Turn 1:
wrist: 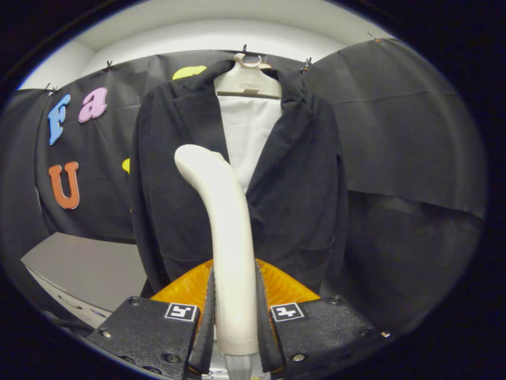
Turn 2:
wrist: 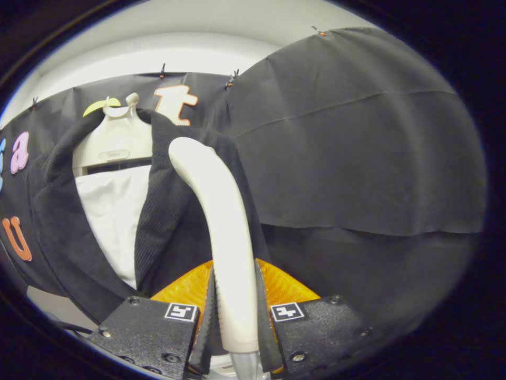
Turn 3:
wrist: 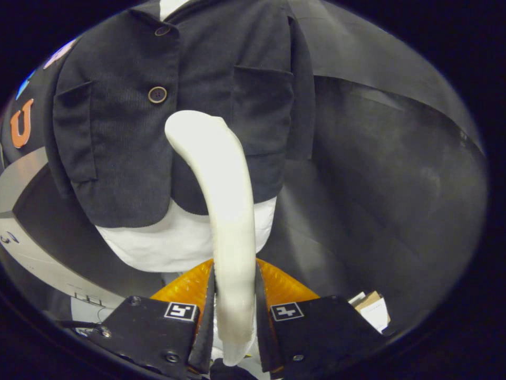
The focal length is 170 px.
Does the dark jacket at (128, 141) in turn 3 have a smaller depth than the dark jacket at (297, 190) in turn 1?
yes

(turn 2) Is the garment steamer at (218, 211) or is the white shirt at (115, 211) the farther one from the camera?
the white shirt

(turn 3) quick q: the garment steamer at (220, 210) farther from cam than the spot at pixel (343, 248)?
no

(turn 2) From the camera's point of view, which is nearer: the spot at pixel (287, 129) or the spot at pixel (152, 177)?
the spot at pixel (152, 177)

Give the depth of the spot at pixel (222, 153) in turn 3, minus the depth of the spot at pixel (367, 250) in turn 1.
-371 mm

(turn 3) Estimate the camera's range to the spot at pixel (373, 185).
approx. 343 mm

